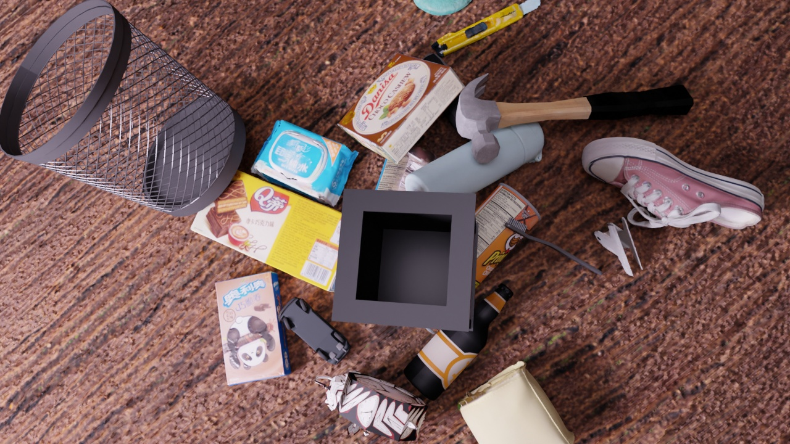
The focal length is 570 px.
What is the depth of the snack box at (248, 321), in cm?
82.7
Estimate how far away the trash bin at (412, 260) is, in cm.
66.3
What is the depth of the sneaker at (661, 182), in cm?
74.2
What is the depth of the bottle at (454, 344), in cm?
77.0
